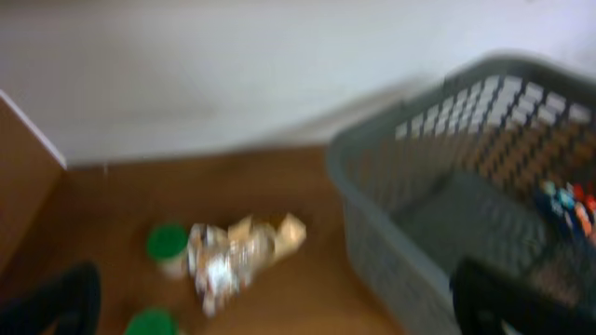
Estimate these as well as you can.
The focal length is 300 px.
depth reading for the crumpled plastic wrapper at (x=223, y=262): 53.1 cm.
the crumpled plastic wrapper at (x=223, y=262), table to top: 6.0 cm.
